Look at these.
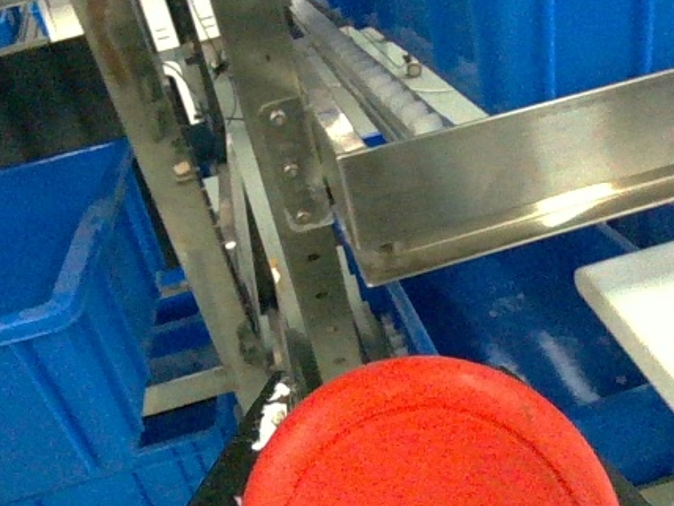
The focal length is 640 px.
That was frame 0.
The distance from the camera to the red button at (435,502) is 0.07m.
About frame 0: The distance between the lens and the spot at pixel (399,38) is 0.67m.
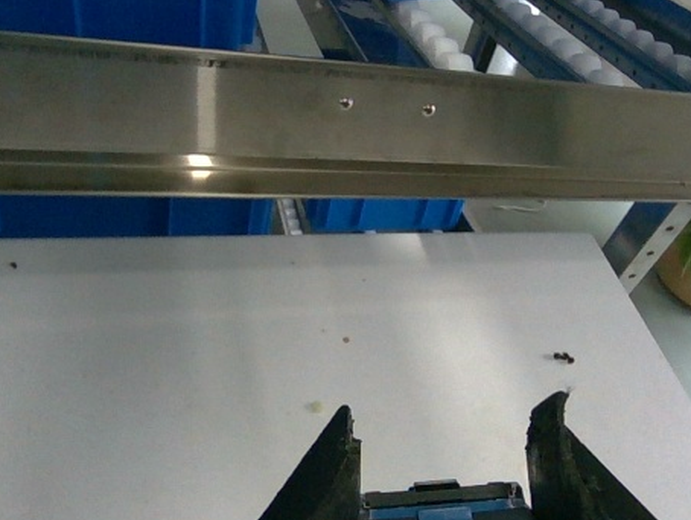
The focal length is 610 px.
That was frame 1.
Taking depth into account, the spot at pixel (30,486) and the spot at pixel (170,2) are 0.28m apart.
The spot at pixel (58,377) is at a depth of 0.40m.
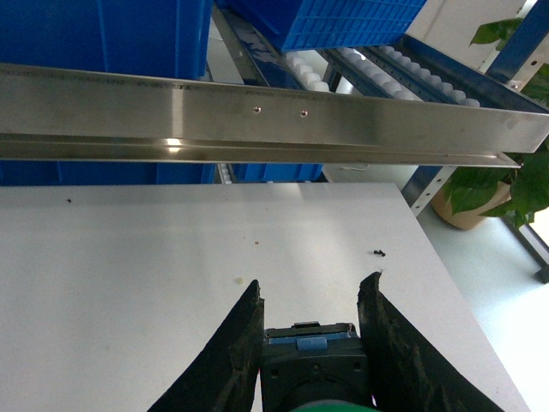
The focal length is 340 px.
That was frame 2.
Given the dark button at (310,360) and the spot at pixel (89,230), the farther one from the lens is the spot at pixel (89,230).
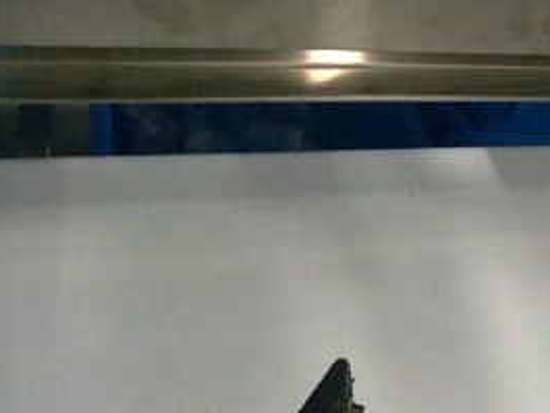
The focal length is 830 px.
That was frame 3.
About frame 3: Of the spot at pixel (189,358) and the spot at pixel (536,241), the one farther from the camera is the spot at pixel (536,241).
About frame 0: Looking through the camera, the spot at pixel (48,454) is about 0.47m away.
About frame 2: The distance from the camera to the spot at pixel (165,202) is 0.46m.
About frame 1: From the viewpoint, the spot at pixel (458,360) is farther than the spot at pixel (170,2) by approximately 0.12m.
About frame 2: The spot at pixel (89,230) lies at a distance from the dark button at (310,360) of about 0.41m.
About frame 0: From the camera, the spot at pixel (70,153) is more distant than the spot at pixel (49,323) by 0.29m.
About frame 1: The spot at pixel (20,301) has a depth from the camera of 0.43m.
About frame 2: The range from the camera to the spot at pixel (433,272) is 0.51m.
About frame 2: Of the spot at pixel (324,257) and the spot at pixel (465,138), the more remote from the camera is the spot at pixel (465,138).
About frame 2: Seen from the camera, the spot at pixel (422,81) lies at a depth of 0.73m.
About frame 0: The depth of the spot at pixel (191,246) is 0.55m.
